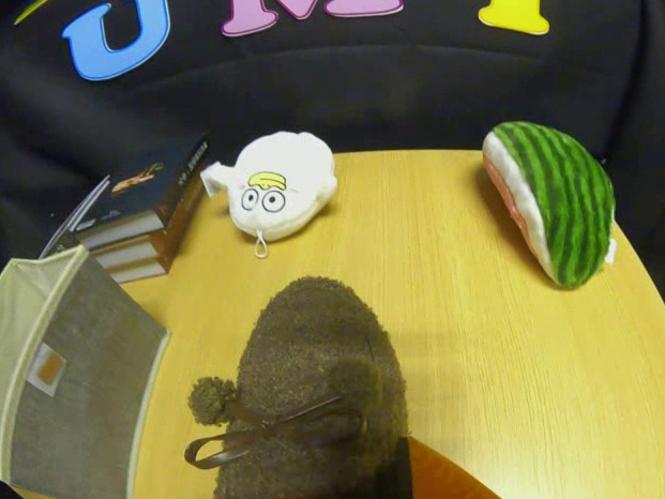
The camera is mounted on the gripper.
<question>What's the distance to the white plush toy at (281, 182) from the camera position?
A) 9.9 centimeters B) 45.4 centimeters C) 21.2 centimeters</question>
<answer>B)</answer>
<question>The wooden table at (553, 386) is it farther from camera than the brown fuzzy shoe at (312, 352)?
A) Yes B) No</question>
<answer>A)</answer>
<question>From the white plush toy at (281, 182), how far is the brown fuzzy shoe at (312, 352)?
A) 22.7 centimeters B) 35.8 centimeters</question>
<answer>B)</answer>
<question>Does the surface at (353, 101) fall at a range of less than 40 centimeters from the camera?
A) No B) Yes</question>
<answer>A)</answer>
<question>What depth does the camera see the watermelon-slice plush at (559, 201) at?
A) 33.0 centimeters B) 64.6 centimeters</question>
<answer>A)</answer>
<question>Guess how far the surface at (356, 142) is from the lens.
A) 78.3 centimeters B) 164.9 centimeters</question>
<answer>A)</answer>
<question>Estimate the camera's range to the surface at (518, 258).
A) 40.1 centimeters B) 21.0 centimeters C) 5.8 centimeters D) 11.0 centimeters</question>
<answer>A)</answer>
